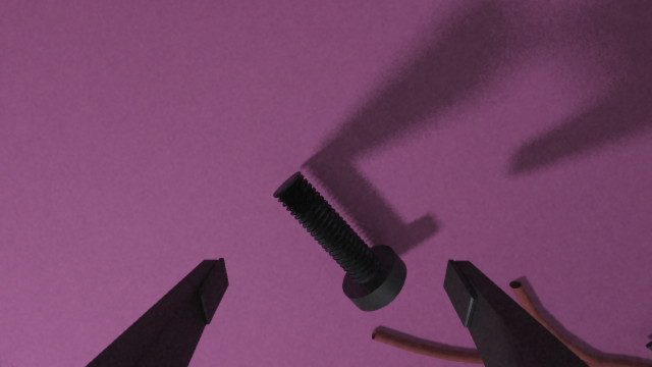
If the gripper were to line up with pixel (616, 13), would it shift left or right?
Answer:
Right, that's it.
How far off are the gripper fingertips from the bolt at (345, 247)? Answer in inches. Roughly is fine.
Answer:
The bolt at (345, 247) is 1 inch away.
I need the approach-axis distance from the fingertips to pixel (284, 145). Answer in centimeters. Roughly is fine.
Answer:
About 6 centimeters.
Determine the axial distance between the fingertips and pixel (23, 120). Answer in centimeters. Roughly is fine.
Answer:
6 centimeters more.
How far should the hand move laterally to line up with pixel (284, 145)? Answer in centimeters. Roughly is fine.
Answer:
It's 3 centimeters left.
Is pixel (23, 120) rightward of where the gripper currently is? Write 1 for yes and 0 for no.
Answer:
0
